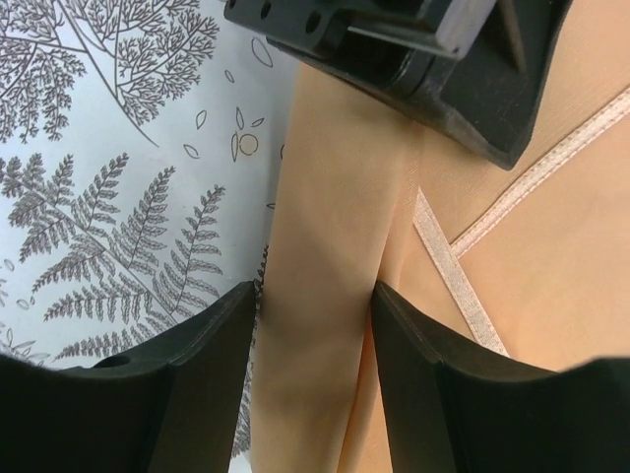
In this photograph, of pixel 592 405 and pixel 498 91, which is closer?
pixel 592 405

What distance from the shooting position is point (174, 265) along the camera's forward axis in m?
0.153

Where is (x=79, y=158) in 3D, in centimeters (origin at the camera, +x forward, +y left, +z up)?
(14.4, 8.9, 3.1)

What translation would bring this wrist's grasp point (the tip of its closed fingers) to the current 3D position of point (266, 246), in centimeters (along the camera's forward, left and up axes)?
(0.3, 1.8, 1.7)

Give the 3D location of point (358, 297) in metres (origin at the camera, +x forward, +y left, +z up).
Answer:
(0.139, -0.016, -0.020)

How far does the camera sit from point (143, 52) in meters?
0.136

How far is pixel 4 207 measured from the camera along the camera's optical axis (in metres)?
0.148

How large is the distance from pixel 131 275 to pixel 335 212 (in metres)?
0.086

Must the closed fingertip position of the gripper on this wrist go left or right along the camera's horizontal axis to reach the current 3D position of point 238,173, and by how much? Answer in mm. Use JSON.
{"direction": "left", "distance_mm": 27}

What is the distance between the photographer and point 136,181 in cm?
14.6

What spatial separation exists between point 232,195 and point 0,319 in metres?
0.111

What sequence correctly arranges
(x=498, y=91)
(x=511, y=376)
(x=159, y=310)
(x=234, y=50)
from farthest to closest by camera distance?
(x=159, y=310) → (x=234, y=50) → (x=498, y=91) → (x=511, y=376)

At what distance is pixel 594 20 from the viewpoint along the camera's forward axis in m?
0.134

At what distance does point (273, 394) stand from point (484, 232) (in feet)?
0.340

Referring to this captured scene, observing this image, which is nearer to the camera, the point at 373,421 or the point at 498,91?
the point at 498,91

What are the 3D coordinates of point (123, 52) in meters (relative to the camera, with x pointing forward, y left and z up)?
(0.136, 0.068, 0.067)

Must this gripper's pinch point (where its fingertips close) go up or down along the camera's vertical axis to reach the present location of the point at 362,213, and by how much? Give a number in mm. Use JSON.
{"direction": "up", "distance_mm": 29}

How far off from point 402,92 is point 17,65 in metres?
0.146

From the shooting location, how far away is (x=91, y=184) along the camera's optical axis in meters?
0.146

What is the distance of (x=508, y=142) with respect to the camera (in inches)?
4.48

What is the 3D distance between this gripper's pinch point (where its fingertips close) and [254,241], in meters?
0.029

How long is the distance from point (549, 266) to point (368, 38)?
5.07 inches

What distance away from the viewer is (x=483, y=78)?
0.297 ft

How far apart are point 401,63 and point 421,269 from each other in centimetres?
10.3

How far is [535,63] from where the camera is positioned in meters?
0.101

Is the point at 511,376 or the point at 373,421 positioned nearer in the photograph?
the point at 511,376

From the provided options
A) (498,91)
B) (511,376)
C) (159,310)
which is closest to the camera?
(511,376)
